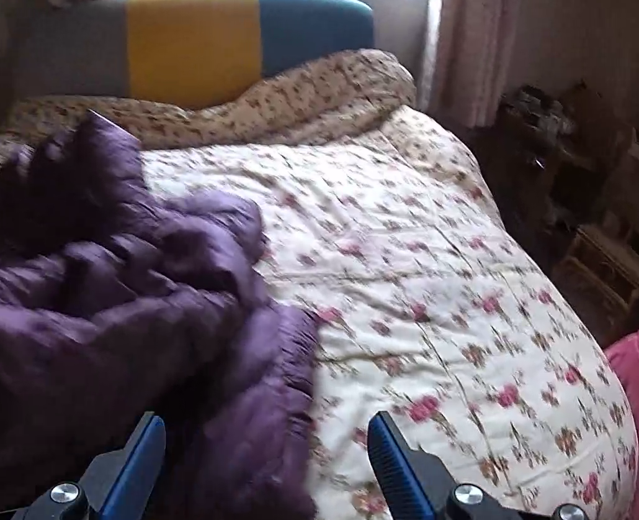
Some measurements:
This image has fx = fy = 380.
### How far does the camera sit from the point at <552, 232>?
About 156.9 cm from the camera.

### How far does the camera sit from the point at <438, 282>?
About 41.3 cm from the camera.

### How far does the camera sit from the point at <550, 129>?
About 144.0 cm from the camera.

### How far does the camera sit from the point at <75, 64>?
About 84.8 cm from the camera.

